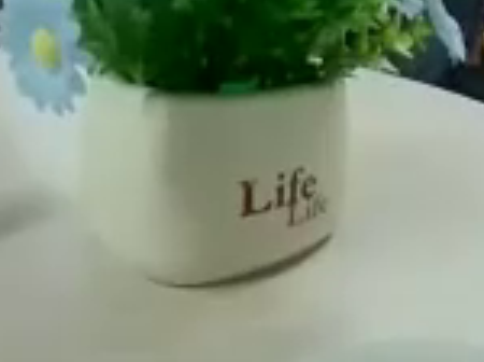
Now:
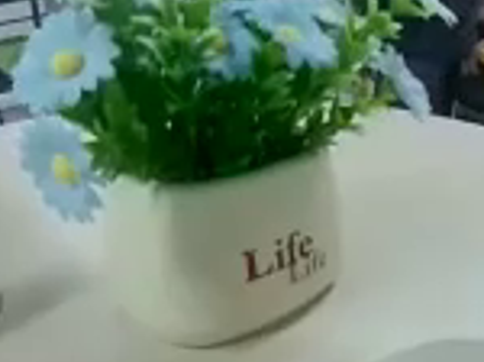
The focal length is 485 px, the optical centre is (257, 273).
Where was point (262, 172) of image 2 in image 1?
[271, 95]
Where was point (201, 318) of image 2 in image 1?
[184, 252]
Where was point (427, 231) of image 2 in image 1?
[429, 197]
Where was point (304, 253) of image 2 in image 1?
[307, 194]
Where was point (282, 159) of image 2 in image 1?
[294, 85]
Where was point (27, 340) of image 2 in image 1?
out of view
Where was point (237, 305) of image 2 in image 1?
[226, 242]
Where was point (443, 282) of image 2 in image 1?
[444, 249]
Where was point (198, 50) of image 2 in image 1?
out of view
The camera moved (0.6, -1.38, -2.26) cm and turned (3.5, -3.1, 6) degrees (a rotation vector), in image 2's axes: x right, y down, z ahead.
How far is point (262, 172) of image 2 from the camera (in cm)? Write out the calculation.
Same point in image 1: (271, 95)
Lens distortion: too large to triangulate
Depth by eye ≈ 19.6 cm
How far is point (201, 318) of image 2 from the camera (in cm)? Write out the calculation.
Same point in image 1: (184, 252)
Lens distortion: small
Without the rotation = (184, 252) rotated by (-3.5, 3.1, -6) degrees = (210, 288)
Shift in y = 288 - 318 = -30 px
Pixels from centre = 288 - 273 = 15 px
Depth = (focal length · move down - pixels from centre · move ahead) / shift = (485 · (-1.38) - 15 · (-2.26)) / (-30) = (-669.3 - (-33.9)) / (-30) = -635.4 / (-30) = 21.2 cm
